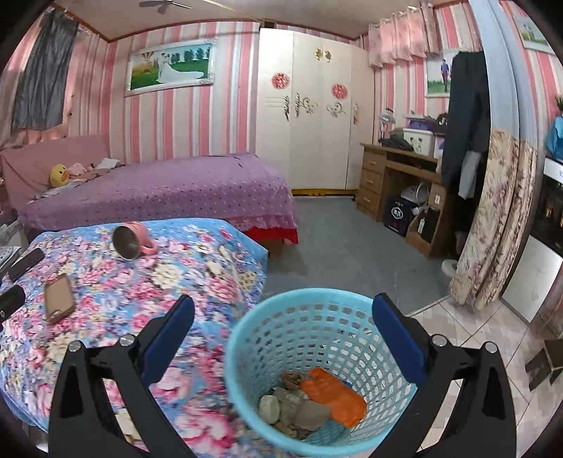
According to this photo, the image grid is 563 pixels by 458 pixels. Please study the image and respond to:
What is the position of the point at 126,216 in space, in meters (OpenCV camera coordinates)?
(-0.841, -0.083, 0.956)

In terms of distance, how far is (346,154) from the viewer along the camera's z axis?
8.536ft

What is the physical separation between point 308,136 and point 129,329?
257.8cm

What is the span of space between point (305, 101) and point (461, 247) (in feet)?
7.234

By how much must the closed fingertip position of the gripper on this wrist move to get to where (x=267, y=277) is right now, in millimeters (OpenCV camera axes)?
(-81, 218, 1048)

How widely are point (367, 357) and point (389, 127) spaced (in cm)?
258.3

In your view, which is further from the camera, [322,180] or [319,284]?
[322,180]

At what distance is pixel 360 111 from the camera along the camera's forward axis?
2403mm

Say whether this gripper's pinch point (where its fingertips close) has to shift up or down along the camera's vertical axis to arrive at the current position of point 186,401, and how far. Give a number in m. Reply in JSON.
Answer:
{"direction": "down", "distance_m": 0.138}

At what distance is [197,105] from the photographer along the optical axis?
7.971ft

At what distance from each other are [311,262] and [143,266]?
3.542 feet

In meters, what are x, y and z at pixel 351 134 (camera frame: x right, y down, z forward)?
(0.899, -1.252, 2.506)

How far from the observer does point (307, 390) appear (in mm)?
317

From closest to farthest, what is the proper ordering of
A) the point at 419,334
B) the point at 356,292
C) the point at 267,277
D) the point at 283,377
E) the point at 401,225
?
the point at 419,334, the point at 283,377, the point at 356,292, the point at 267,277, the point at 401,225

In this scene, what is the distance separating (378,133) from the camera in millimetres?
2515

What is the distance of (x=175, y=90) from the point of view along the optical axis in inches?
87.90

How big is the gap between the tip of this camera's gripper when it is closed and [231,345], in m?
0.146

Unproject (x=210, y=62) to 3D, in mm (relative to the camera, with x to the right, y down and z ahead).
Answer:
(-976, -2304, 2178)

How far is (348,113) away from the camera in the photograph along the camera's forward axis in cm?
238.6

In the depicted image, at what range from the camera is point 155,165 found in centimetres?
188.7

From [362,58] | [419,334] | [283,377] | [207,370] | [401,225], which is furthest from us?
[362,58]

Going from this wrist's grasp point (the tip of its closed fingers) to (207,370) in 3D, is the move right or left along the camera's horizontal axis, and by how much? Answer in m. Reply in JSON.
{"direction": "left", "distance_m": 0.084}

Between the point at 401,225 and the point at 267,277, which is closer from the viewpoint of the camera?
the point at 267,277

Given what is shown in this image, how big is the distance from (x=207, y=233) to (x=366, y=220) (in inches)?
72.82

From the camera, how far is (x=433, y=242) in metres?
1.331

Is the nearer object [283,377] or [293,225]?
[283,377]

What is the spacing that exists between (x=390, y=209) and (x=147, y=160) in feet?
10.158
